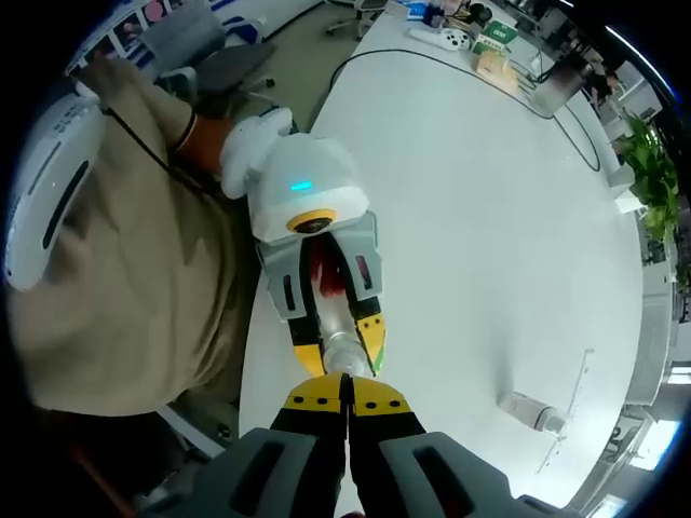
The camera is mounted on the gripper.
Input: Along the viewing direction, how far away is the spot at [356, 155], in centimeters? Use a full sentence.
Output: From the viewpoint of this photo, the spot at [356, 155] is 26.1 centimeters away.
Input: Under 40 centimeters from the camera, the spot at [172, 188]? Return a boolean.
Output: True
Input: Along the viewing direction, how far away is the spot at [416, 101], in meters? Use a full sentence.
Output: The spot at [416, 101] has a depth from the camera of 0.287 meters.
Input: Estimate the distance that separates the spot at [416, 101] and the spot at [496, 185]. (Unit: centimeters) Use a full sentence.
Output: The segment joining the spot at [416, 101] and the spot at [496, 185] has a length of 18.0 centimeters.
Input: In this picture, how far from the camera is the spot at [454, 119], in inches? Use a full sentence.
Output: From where the picture was taken, the spot at [454, 119] is about 11.4 inches away.
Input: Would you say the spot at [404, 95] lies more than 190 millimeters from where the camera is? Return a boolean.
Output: True
